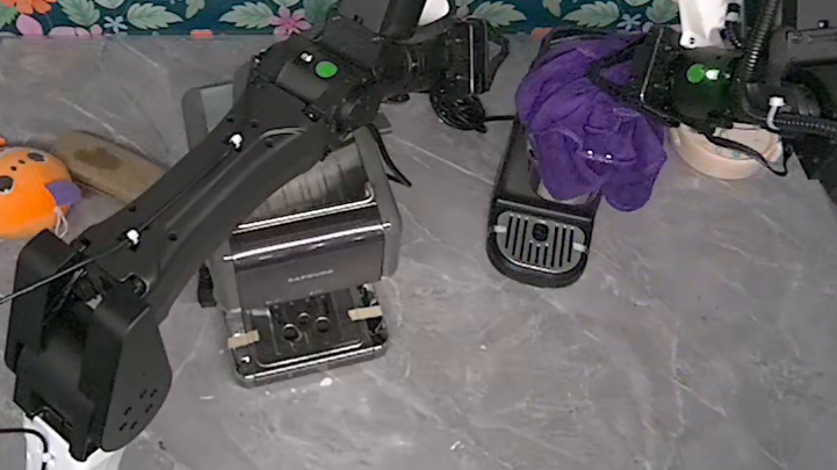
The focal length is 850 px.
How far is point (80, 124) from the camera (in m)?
1.142
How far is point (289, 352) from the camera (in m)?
0.891
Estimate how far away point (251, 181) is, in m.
0.562
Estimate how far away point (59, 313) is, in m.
0.548
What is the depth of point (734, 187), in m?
1.074
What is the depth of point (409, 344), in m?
0.939
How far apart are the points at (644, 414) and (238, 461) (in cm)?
42.4
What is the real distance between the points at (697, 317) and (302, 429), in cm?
46.0
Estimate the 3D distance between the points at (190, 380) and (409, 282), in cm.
26.8
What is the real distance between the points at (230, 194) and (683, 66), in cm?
37.3
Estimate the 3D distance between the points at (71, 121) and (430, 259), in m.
0.512
